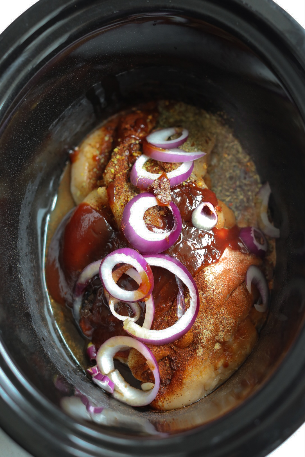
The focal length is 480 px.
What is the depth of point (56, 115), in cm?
39.2
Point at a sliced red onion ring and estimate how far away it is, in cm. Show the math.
Position in the image: (183, 320)
Opposite edges: (157, 344), (182, 264)
Span in the image = sqrt((182 - 157)**2 + (344 - 264)**2) = 84 px
True span ~ 6.3 cm
Distance from the camera = focal length * true span / span in the image = 480 * 6.3 / 84 = 36.0 cm
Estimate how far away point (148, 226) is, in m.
0.37
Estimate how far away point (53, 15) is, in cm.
33.3
